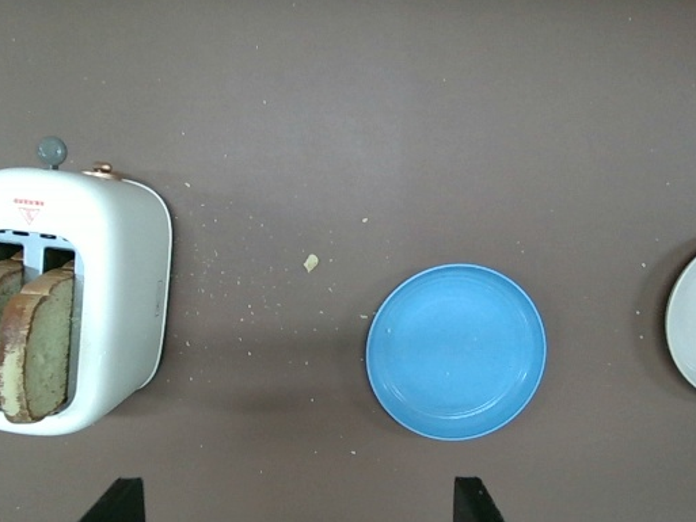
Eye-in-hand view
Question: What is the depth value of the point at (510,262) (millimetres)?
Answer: Maybe 592 millimetres.

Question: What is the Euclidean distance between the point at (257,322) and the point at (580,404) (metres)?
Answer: Roughly 0.385 metres in a straight line.

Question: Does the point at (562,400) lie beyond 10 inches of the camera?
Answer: yes

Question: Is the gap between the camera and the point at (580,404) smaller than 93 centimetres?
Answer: yes

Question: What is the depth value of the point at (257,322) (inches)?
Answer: Roughly 23.0 inches.

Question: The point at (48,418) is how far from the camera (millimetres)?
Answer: 419 millimetres or so.

